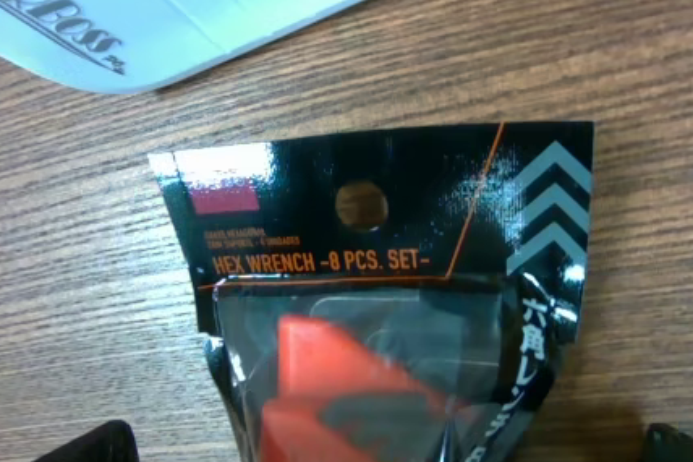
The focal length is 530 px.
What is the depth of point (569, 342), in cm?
9.5
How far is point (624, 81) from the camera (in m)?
0.10
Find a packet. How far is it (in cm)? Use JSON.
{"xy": [384, 245], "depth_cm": 9.7}
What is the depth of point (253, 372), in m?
0.10
